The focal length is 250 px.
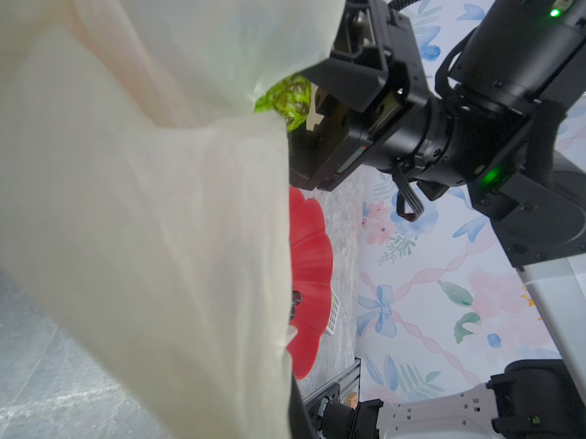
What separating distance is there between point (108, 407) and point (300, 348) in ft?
0.831

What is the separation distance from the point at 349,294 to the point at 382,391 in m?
0.301

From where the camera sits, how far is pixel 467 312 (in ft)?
2.241

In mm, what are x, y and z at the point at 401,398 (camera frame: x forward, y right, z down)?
(705, 305, 474)

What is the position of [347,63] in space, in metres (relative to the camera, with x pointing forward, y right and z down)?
(0.118, 0.025, -0.068)

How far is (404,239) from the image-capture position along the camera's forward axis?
0.805 metres

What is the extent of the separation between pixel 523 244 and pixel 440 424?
0.288 metres

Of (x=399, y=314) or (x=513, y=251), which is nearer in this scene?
(x=513, y=251)

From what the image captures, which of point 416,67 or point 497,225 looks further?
point 497,225

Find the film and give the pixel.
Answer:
(121, 228)

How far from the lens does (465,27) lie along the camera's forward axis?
57.7 cm

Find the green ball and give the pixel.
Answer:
(285, 98)

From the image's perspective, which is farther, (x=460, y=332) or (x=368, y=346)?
(x=368, y=346)

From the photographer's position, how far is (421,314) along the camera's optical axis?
0.732 meters

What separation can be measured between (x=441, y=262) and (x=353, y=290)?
263 millimetres

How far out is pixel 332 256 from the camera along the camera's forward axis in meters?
0.455

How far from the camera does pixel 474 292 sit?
687 millimetres

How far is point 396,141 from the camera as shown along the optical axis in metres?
0.168

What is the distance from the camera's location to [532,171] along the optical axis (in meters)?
0.167
